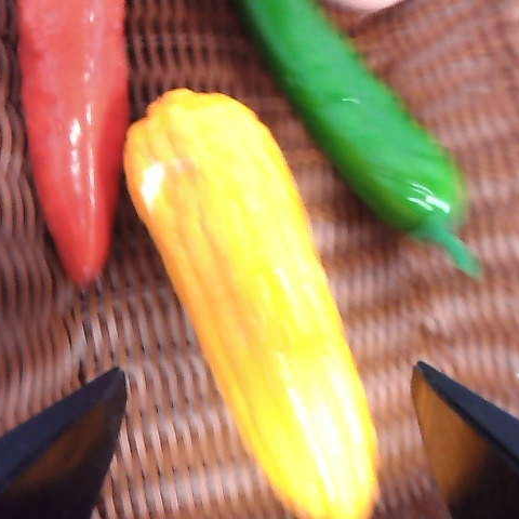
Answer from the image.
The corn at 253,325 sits 0.020 meters from the gripper's fingertips.
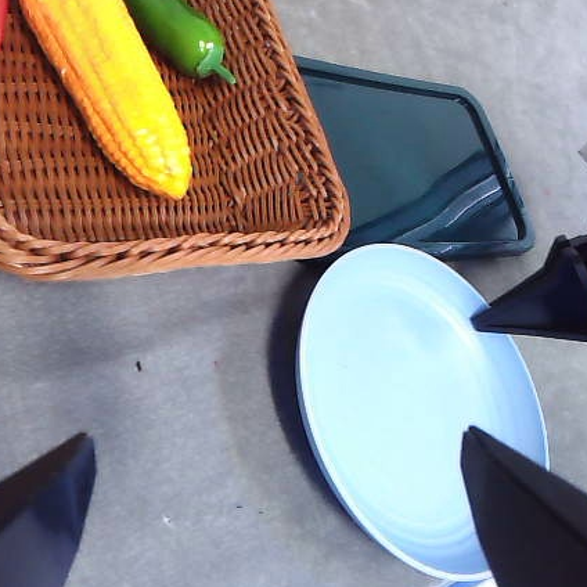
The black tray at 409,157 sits 0.410 meters from the gripper's fingertips.
